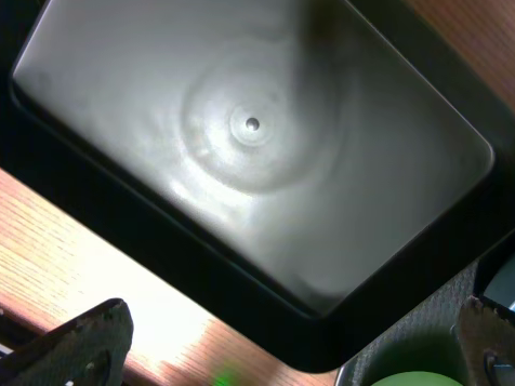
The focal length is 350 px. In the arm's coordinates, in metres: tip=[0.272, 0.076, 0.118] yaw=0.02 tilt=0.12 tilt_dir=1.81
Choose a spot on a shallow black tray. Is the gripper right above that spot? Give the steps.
Shallow black tray: at (313, 342)
Spot straight below the gripper: (300, 176)
Error right in the picture ≈ 0.011 m
Error up in the picture ≈ -0.111 m
Picture right, in the arm's axes = (cos(yaw), sin(yaw)) = (cos(0.02), sin(0.02)) = (1.000, 0.020)
Picture up, in the arm's axes = (-sin(yaw), cos(yaw)) = (-0.020, 1.000)
Move = error right * picture right + error up * picture up = 0.011 * (1.000, 0.020) + (-0.111) * (-0.020, 1.000) = (0.013, -0.111) m
Goal = tip + move = (0.272, 0.076) + (0.013, -0.111) = (0.285, -0.035) m
Distance to move = sqrt(0.013^2 + (-0.111)^2) = 0.112 m
Lined up (within 0.02 m)? 0.112 >= 0.02, so no
